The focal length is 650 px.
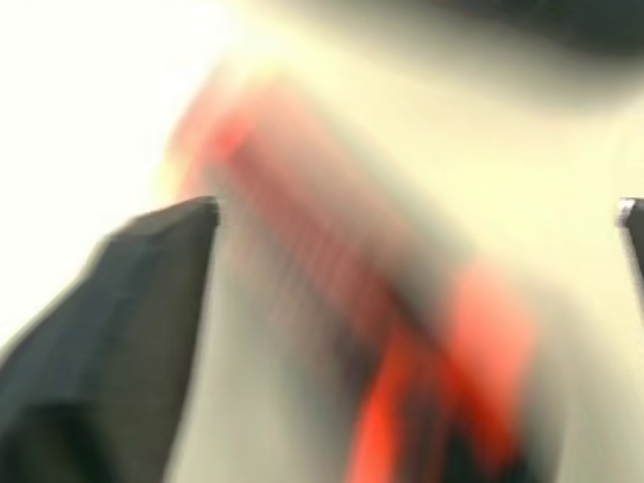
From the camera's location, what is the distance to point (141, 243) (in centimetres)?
8.0

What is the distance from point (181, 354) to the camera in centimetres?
8.5

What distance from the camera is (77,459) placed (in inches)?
2.62

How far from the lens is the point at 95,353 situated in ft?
0.218

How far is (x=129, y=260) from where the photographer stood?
7.8 centimetres

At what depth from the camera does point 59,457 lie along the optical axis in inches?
2.58
